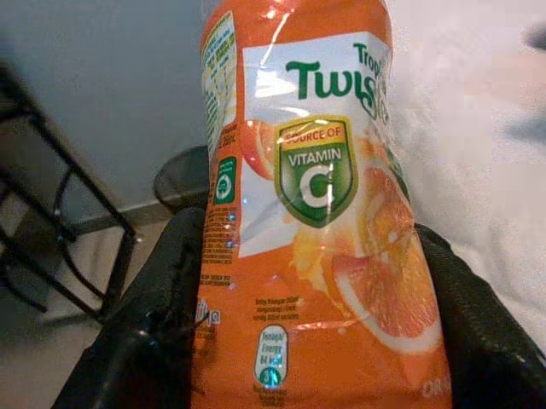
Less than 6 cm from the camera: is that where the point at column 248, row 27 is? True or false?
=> false
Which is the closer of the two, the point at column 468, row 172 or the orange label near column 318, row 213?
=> the orange label near column 318, row 213
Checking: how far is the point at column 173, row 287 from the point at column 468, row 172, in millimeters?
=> about 276 mm
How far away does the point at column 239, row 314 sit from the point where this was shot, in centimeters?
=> about 6.0 cm
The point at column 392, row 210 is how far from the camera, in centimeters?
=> about 6.8 cm
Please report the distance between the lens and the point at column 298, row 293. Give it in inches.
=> about 2.3 in
